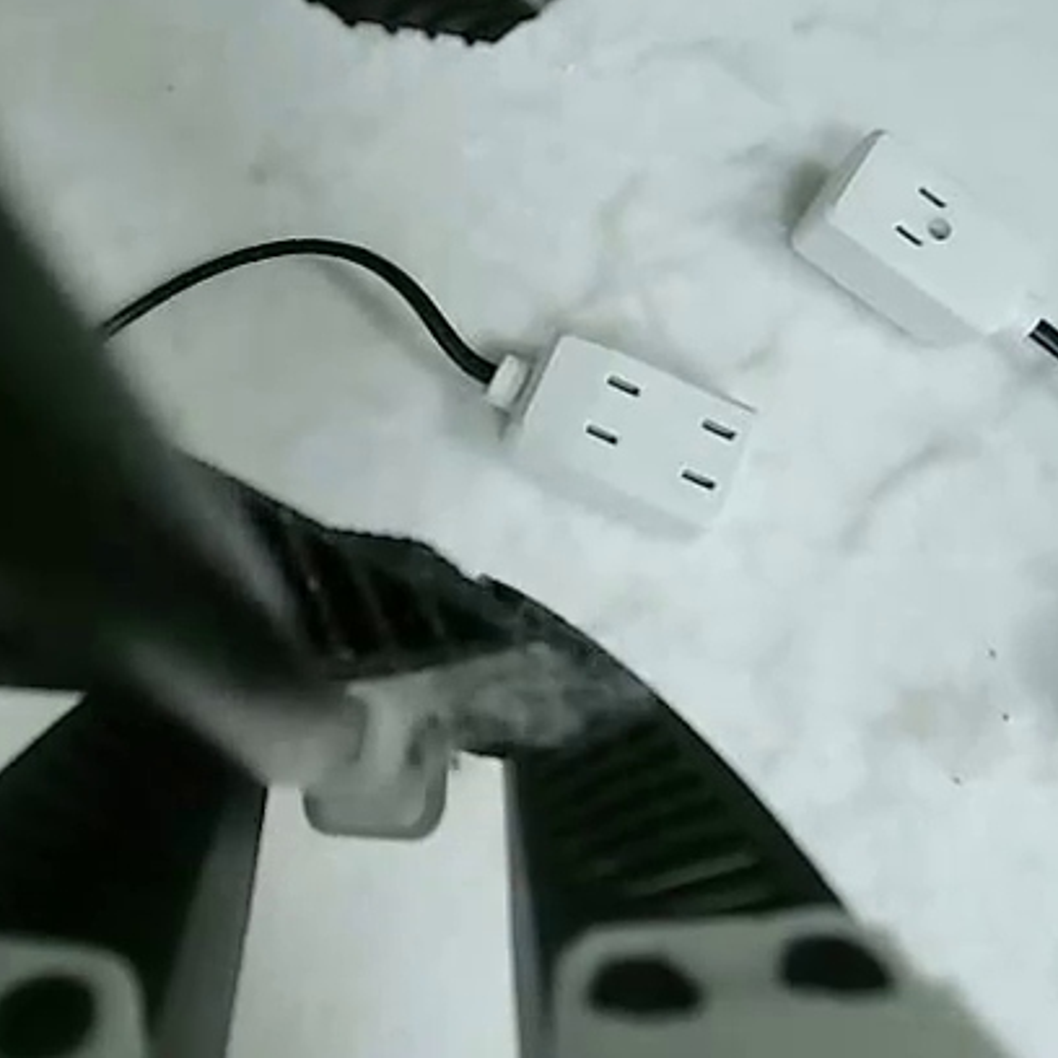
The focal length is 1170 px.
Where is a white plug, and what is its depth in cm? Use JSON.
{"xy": [631, 436], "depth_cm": 25.6}
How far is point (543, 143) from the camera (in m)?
0.293
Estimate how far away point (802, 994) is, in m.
0.072
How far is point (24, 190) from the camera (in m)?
0.271
